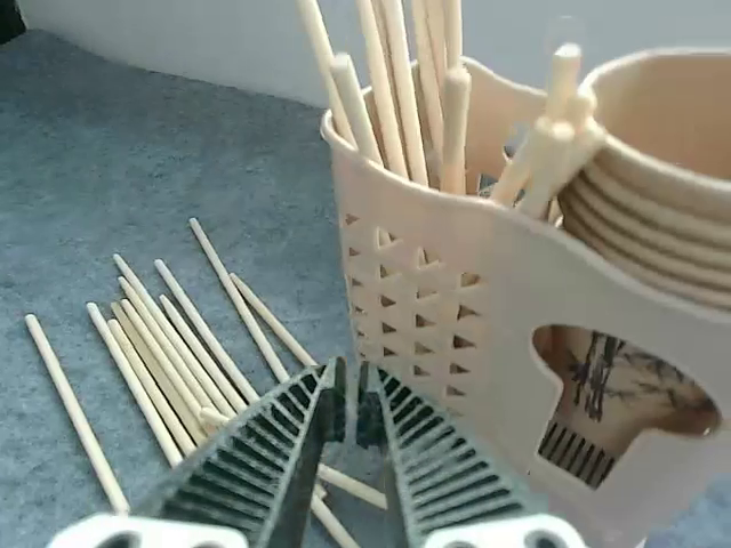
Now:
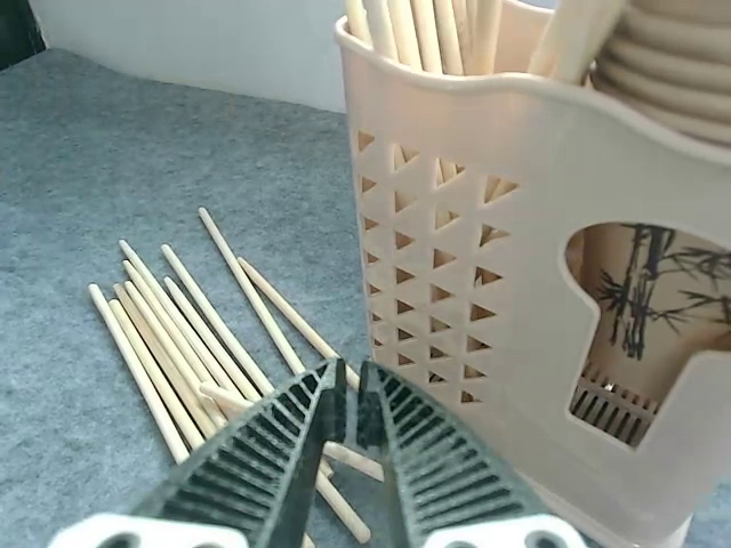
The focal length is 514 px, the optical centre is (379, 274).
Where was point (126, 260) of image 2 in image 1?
[121, 276]
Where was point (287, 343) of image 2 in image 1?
[279, 363]
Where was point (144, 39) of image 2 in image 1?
[128, 25]
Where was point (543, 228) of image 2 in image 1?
[513, 318]
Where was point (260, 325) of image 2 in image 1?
[254, 345]
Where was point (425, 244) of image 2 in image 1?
[408, 308]
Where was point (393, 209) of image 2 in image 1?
[378, 276]
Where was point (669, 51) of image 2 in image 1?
[621, 208]
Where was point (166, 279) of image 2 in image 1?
[161, 296]
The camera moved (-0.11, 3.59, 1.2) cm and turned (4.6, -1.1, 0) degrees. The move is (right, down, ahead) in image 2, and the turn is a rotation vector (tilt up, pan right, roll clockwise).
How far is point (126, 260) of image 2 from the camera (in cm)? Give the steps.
Same point in image 1: (121, 276)
Lens distortion: small
With the camera's turn undone = (121, 276) rotated by (-4.6, 1.1, 0) degrees = (132, 317)
Parallax in y = 317 - 260 = 57 px
Pixels from centre = 317 - 274 = 43 px
Depth = (focal length * move down - pixels from centre * move ahead) / parallax = (514 * 3.59 - 43 * 1.2) / 57 = (1845.26 - 51.6) / 57 = 1793.66 / 57 = 31.5 cm
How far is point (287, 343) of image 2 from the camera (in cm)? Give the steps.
Same point in image 1: (279, 363)
Lens distortion: small
With the camera's turn undone = (279, 363) rotated by (-4.6, 1.1, 0) degrees = (288, 406)
Parallax in y = 406 - 343 = 63 px
Pixels from centre = 406 - 274 = 132 px
Depth = (focal length * move down - pixels from centre * move ahead) / parallax = (514 * 3.59 - 132 * 1.2) / 63 = (1845.26 - 158.4) / 63 = 1686.86 / 63 = 26.8 cm
